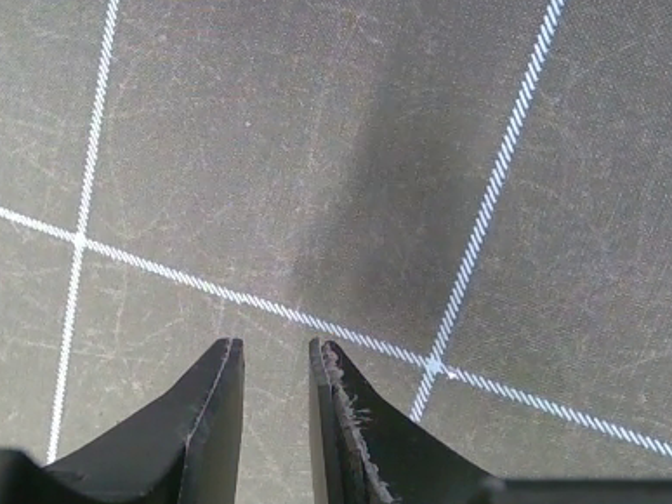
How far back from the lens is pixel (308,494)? About 19.7 centimetres.
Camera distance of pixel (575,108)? About 15.6 centimetres.
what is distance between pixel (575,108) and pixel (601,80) About 0.8 centimetres.
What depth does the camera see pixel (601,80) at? About 15.3 centimetres.
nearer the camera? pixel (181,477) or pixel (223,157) Pixel (181,477).
